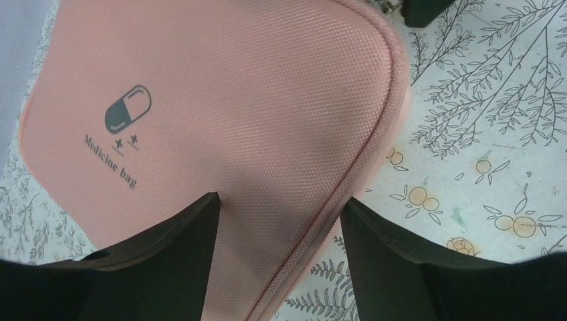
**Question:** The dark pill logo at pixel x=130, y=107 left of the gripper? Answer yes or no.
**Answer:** Yes.

